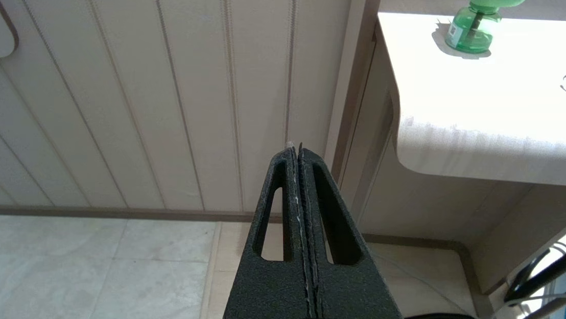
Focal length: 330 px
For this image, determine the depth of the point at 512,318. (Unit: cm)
86.1 centimeters.
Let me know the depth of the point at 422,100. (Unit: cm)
31.6 centimeters.
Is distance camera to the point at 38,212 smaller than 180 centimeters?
Yes.
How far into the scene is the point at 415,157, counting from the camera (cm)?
32.1 centimeters.
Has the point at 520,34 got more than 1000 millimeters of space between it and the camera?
No.
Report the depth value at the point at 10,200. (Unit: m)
0.968 meters.
